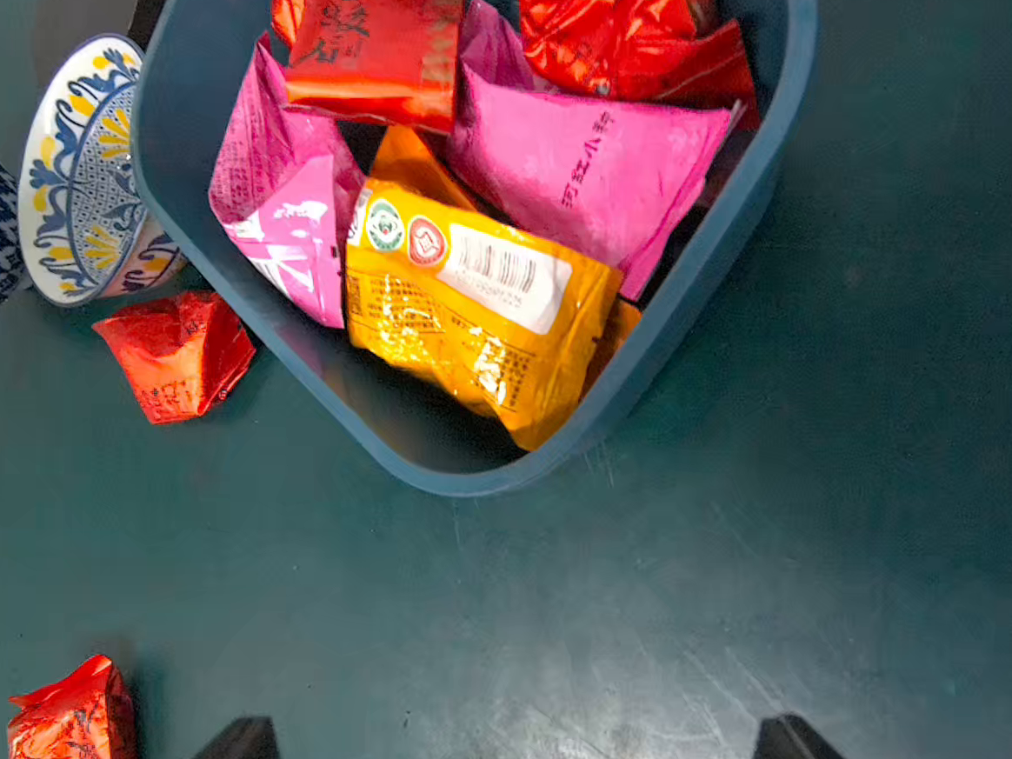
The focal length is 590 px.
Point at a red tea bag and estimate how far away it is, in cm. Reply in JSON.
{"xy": [373, 56], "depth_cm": 20.3}
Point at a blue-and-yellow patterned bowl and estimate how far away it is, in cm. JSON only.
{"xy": [95, 245], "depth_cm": 32.1}
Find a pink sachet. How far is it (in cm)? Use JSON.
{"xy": [298, 237], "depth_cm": 20.1}
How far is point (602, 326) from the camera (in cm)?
17.7
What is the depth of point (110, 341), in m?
0.305
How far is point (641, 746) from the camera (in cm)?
20.1
